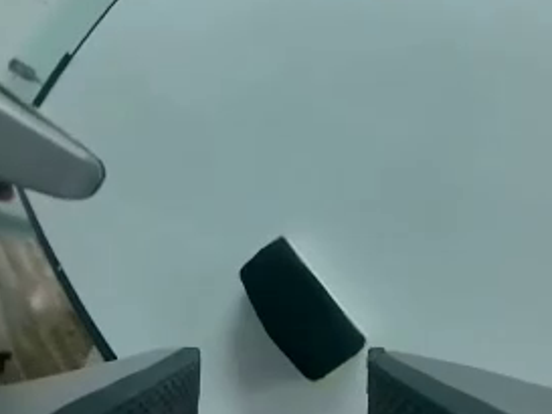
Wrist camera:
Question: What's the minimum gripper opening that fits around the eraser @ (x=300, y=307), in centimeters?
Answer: Measured across, the eraser @ (x=300, y=307) comes to 5.5 centimeters.

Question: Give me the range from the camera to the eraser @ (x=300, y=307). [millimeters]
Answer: The depth of the eraser @ (x=300, y=307) is 216 millimeters.

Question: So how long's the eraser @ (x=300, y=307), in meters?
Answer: The overall length of the eraser @ (x=300, y=307) works out to 0.104 meters.

